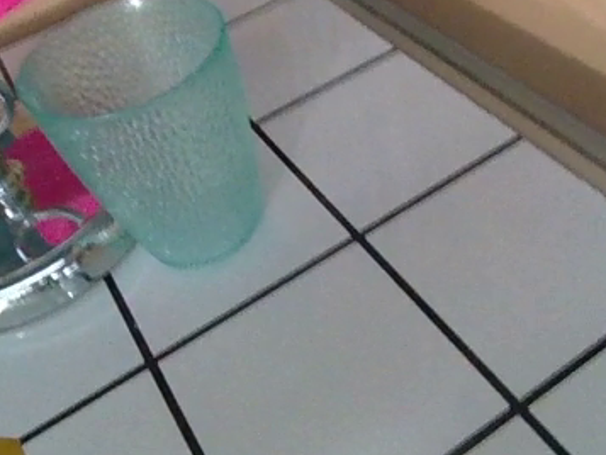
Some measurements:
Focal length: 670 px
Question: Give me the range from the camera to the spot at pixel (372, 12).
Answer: 16.9in.

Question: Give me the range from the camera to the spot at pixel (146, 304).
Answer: 11.5in.

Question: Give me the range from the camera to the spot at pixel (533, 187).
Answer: 11.5in.

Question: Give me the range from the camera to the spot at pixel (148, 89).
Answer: 11.2in.

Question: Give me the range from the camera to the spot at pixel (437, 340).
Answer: 9.9in.

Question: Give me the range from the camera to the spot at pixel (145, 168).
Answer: 9.6in.

